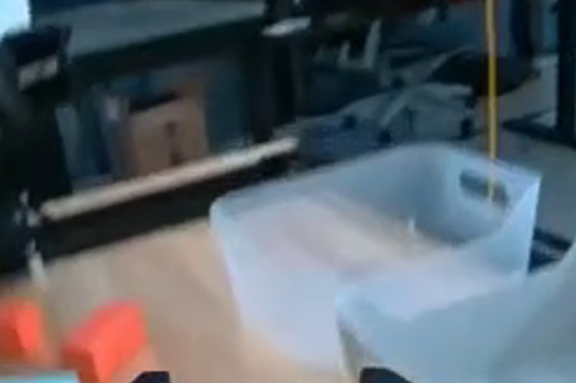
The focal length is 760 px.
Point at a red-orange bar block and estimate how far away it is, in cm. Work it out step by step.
Pixel: (12, 316)
Edges: (15, 299), (15, 360)
Size in pixels = 360 − 299 = 61 px
Physical size ≈ 4.6 cm
Distance from the camera = focal length × physical size ÷ size in pixels = 760 × 4.6 ÷ 61 = 57.3 cm
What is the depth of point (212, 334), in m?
0.557
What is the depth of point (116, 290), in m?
0.655
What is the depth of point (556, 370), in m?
0.443
